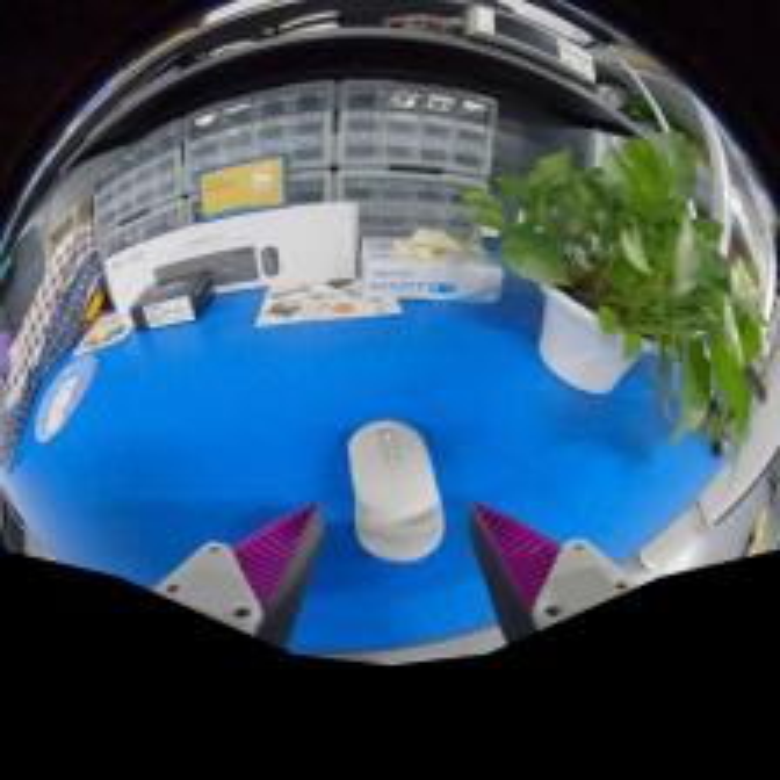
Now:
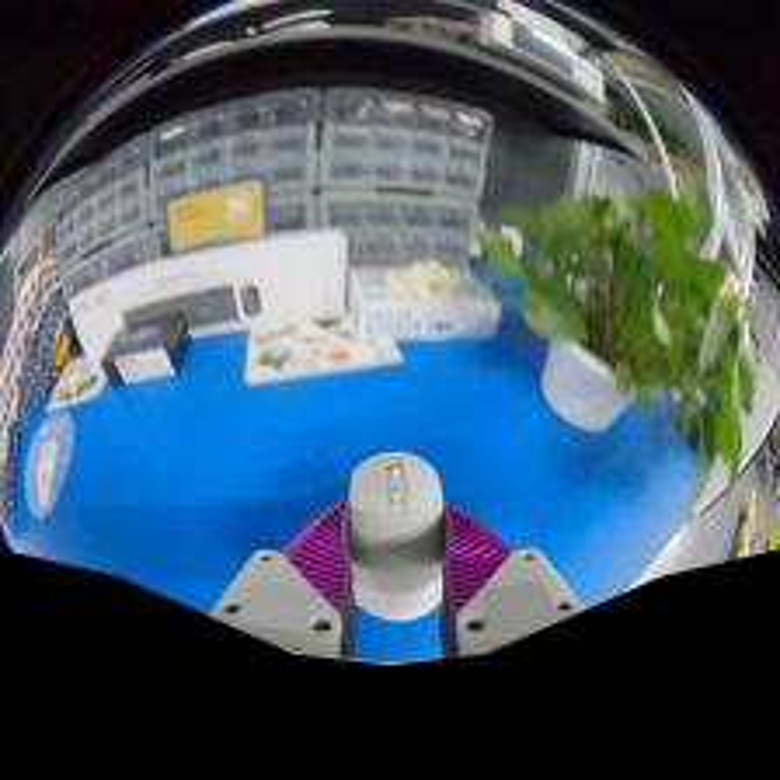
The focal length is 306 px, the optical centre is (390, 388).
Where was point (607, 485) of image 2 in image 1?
[602, 447]
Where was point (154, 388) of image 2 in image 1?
[176, 333]
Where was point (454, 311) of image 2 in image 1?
[456, 274]
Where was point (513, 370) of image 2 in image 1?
[512, 332]
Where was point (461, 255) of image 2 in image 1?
[471, 230]
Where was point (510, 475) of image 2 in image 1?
[491, 418]
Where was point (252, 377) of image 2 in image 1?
[261, 323]
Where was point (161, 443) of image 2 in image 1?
[173, 372]
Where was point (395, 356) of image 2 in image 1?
[395, 311]
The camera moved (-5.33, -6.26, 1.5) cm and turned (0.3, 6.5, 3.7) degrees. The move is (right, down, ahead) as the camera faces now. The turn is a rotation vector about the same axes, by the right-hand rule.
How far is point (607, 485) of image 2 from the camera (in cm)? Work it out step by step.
Match in image 1: (602, 447)
Lens distortion: too large to triangulate
Depth ≈ 27.5 cm
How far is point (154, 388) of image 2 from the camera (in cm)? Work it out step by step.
Match in image 1: (176, 333)
Lens distortion: too large to triangulate
Depth ≈ 32.8 cm
